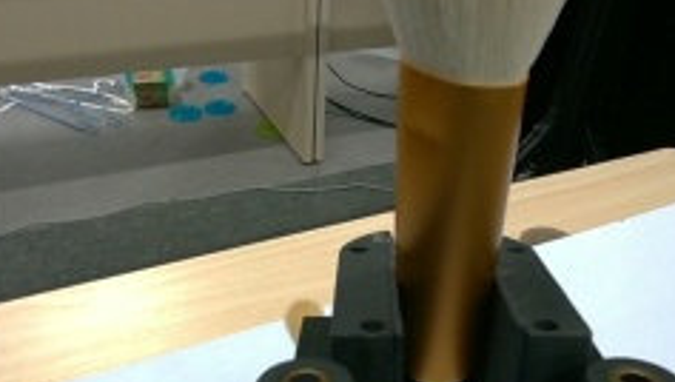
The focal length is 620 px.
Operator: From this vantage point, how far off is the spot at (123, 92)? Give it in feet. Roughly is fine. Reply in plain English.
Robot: Depth: 7ft.
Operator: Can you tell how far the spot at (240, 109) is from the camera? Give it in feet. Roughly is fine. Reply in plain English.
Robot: The camera is 7ft from the spot at (240, 109).
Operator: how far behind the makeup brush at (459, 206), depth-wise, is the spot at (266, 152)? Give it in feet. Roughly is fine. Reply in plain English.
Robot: Something like 6ft.
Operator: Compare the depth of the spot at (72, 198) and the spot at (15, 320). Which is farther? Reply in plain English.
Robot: The spot at (72, 198) sits farther back.
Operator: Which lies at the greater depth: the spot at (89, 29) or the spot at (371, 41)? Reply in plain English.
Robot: The spot at (371, 41) is deeper.
